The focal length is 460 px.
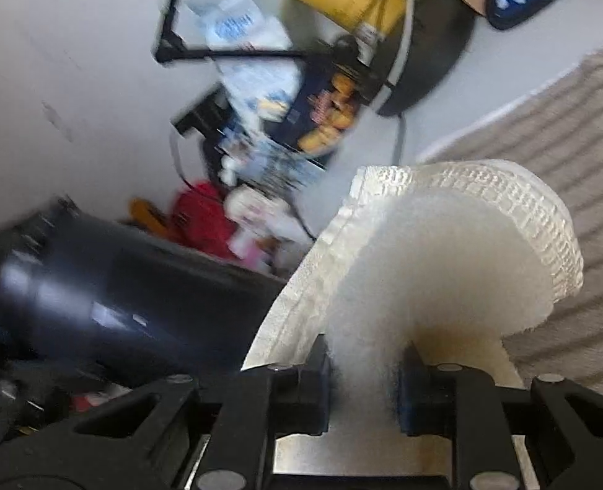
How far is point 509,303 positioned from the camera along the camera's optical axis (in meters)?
0.11

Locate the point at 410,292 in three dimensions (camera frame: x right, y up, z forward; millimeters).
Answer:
(27, -12, 111)

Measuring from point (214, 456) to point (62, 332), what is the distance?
4.79 inches

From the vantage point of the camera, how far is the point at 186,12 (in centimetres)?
45.4

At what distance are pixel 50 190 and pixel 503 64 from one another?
1192 mm

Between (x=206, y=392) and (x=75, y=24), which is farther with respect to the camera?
(x=75, y=24)

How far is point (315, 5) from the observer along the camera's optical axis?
0.51m

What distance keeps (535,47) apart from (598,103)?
0.10m

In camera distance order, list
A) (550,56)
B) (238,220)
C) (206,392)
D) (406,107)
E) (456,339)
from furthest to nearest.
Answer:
(238,220)
(406,107)
(550,56)
(456,339)
(206,392)

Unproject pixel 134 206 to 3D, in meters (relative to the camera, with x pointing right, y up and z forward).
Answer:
(-0.407, 0.092, 1.076)

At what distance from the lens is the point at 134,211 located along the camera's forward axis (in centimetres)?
108.9

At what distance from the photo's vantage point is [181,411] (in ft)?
0.26

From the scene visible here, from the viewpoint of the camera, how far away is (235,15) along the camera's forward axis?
1.473 ft

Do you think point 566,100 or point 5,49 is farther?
point 5,49

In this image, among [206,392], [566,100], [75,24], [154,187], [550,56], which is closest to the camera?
[206,392]

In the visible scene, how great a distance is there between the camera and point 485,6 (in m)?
0.34

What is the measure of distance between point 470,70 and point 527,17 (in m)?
0.07

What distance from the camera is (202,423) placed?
8.6cm

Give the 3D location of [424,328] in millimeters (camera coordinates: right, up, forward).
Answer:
(30, -21, 110)

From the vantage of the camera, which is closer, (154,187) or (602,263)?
(602,263)

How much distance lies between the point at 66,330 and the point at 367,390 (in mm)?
116

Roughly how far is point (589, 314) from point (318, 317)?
0.13 metres

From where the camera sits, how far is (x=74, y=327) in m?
0.16
